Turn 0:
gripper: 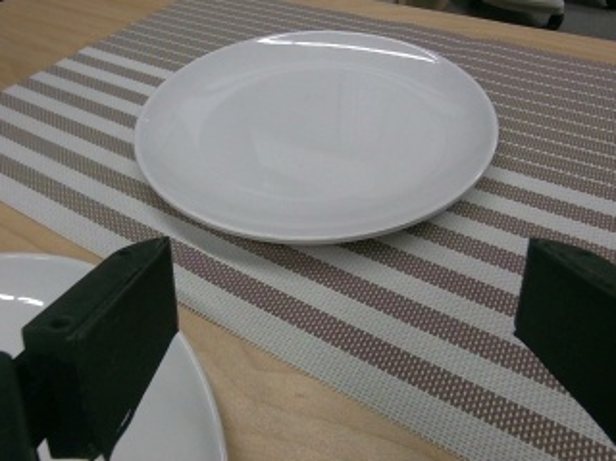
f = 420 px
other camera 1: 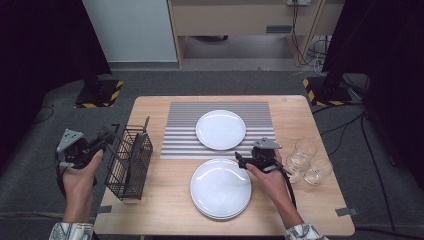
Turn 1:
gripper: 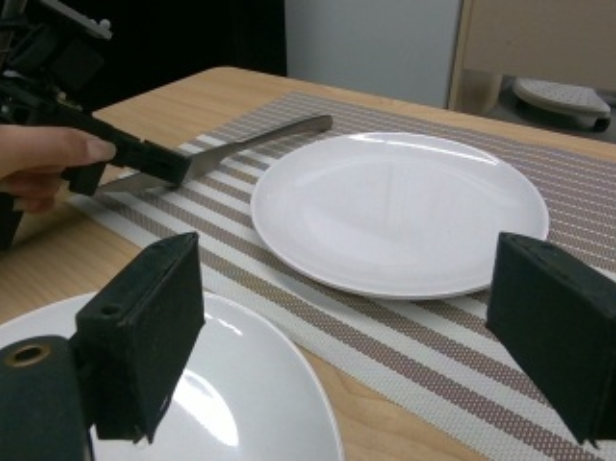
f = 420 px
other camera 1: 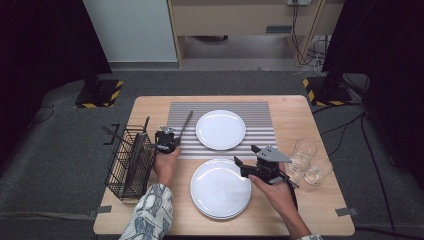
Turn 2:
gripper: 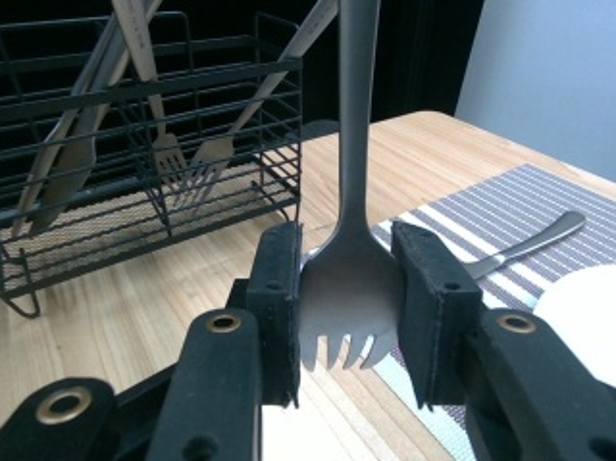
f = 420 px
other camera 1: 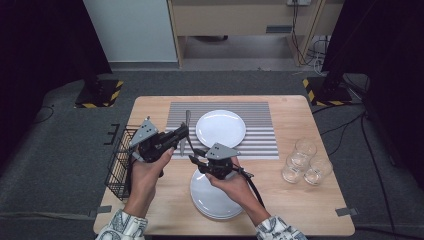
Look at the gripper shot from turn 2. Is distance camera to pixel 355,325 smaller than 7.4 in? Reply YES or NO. YES.
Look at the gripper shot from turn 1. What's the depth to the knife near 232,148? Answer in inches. 15.0 in.
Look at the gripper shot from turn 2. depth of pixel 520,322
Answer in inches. 2.8 in.
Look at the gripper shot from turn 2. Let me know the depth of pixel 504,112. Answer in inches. 59.4 in.
